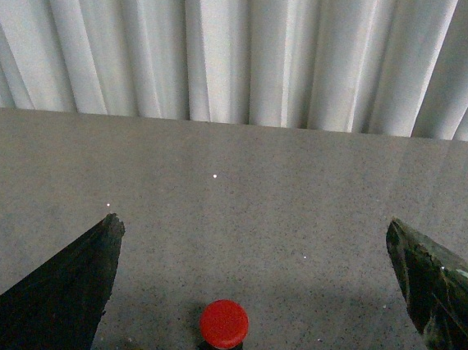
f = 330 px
> sideways and vertical correction to aim the gripper at the button located at column 224, row 324?
Left by 0.2 inches; down by 6.5 inches
> gripper pushed 2 inches where it points... still short of the button located at column 224, row 324? Return a boolean.
True
